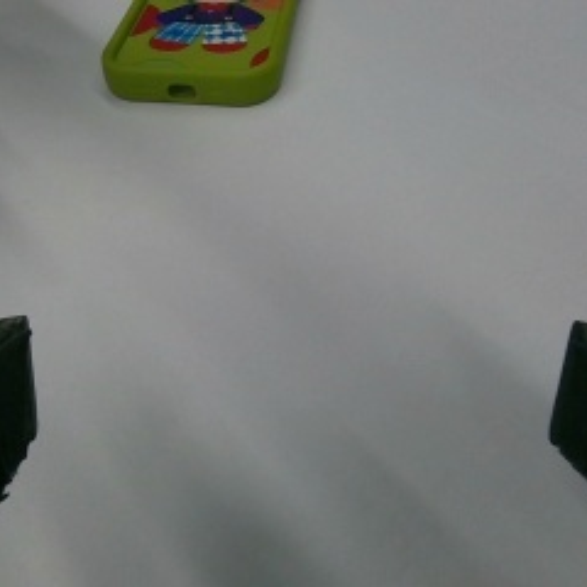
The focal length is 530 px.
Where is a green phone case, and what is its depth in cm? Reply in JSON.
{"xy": [194, 52], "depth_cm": 22.0}
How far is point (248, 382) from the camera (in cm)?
14.7
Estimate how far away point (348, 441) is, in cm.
13.5
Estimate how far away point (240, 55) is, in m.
0.216
